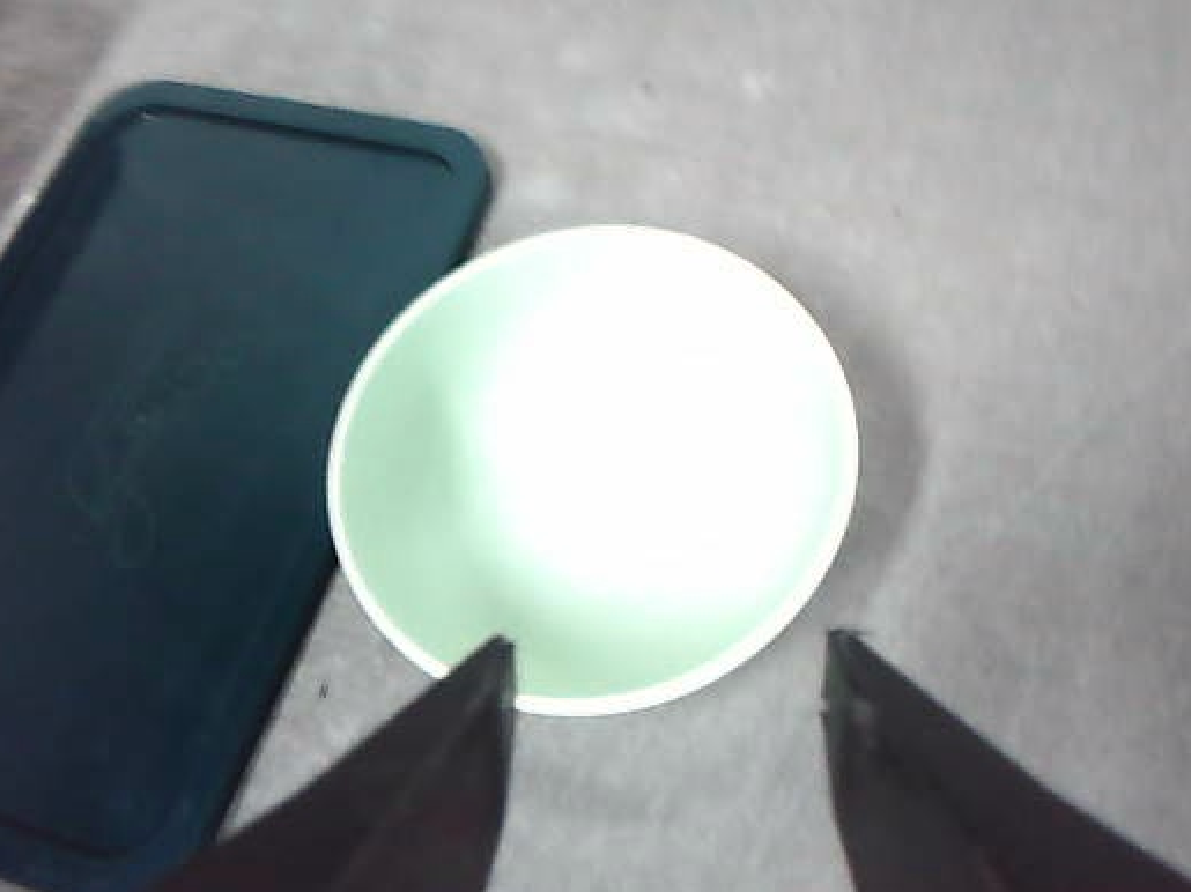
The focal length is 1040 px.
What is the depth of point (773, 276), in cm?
34.9
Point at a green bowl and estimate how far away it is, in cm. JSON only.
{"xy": [595, 467], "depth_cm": 32.7}
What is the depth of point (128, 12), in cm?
43.1
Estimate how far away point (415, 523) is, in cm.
29.9
